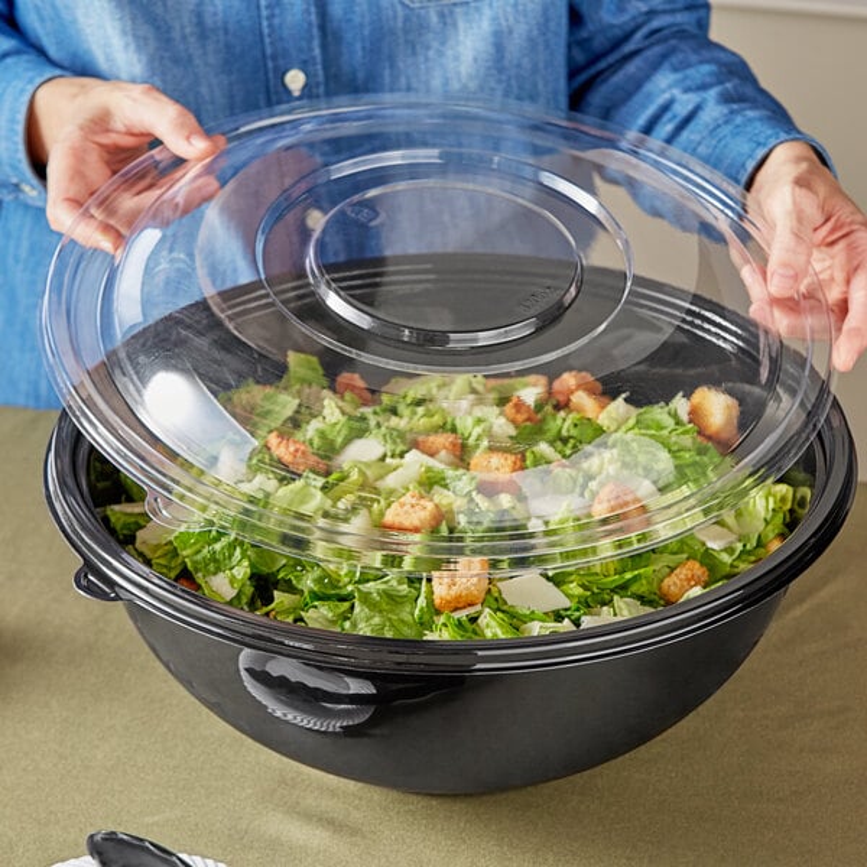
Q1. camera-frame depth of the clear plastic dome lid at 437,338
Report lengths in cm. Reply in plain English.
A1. The picture puts the clear plastic dome lid at 437,338 at a depth of 91.2 cm.

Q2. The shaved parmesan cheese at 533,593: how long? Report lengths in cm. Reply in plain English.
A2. Judging from the image, the shaved parmesan cheese at 533,593 is about 3.7 cm long.

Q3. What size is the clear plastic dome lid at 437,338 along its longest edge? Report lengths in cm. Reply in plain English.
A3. The estimated length of the clear plastic dome lid at 437,338 is 37.8 cm.

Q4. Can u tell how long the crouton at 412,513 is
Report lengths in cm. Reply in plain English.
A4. The length of the crouton at 412,513 is about 2.6 cm.

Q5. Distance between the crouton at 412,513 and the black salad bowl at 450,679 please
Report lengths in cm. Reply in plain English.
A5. From the crouton at 412,513 to the black salad bowl at 450,679 it is 7.5 cm.

